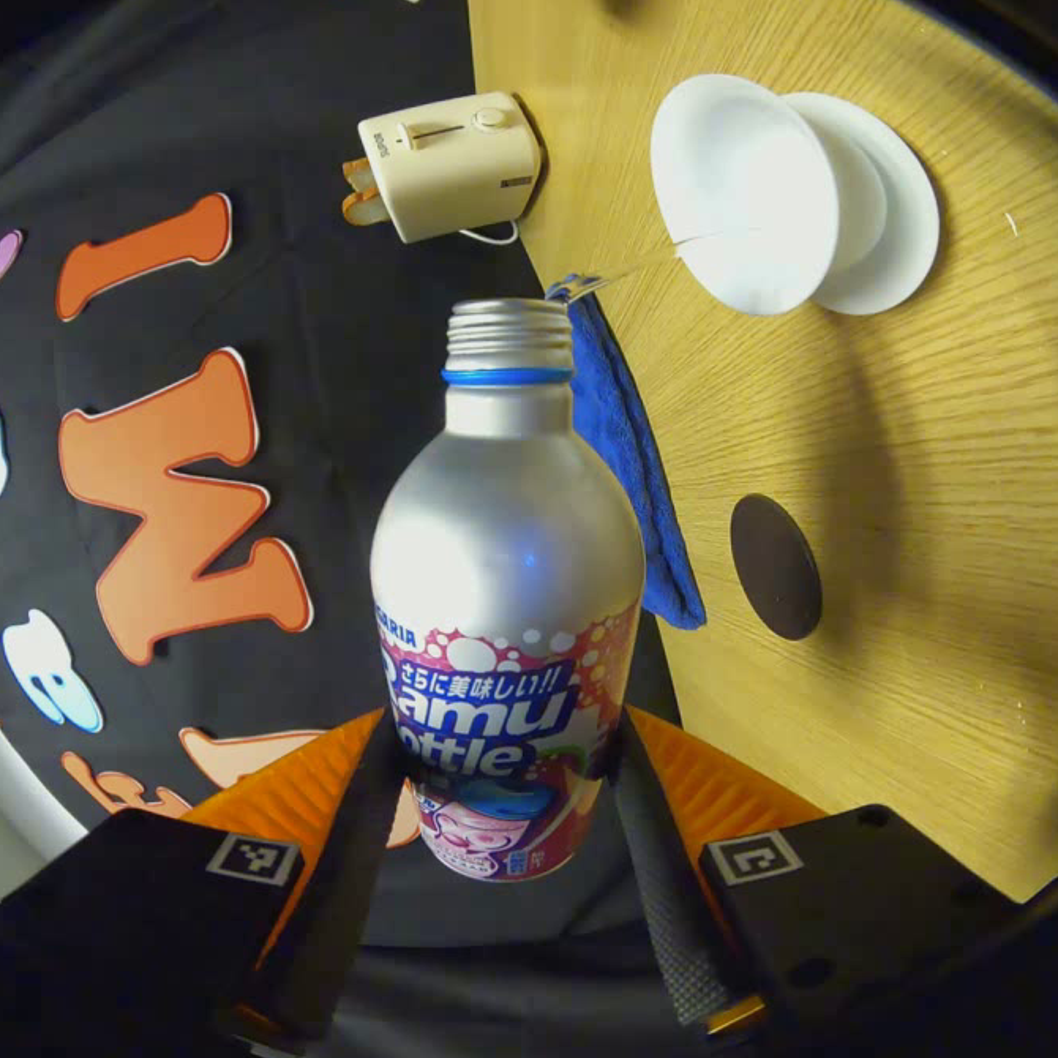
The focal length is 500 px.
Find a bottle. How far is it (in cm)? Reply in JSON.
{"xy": [506, 553], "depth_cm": 8.7}
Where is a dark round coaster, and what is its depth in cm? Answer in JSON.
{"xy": [772, 553], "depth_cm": 26.6}
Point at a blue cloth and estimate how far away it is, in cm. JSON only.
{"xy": [611, 422], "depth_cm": 38.9}
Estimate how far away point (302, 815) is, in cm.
7.9
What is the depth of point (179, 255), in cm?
48.0
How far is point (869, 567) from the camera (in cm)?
18.5
